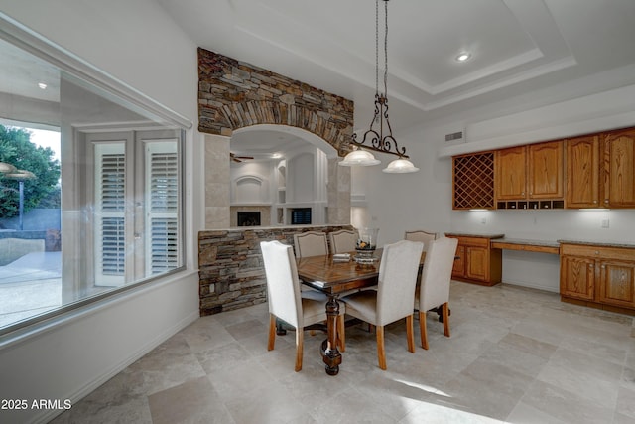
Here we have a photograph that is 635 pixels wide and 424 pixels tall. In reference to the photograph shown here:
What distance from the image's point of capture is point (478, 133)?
476cm

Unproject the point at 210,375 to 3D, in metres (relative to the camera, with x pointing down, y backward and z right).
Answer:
(1.26, -2.07, -0.82)

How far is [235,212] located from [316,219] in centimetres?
330

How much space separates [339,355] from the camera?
2.12m

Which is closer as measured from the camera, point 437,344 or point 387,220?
point 437,344

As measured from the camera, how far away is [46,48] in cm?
163

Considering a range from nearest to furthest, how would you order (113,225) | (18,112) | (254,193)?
(18,112), (113,225), (254,193)

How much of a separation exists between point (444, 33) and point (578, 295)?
375 centimetres

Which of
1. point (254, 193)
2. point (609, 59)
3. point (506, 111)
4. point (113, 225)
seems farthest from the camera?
point (254, 193)

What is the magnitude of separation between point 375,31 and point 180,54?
7.15 ft

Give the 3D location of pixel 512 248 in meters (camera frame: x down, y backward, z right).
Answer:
(0.57, -4.21, 3.04)

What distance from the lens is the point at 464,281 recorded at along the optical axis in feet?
15.6

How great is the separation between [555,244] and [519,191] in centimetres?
90

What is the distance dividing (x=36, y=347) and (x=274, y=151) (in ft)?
24.5

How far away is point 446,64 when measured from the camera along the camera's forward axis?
12.5 feet

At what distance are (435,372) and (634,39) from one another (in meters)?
4.09

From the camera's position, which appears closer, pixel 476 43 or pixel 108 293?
pixel 108 293

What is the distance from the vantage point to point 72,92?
2.03 metres

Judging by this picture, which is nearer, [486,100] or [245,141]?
[486,100]

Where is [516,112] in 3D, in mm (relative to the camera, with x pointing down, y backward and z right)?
(-1615, -4391, 3238)

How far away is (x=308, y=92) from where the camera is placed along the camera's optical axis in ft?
13.4

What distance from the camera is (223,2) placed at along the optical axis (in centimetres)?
248

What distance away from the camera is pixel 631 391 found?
6.18 feet
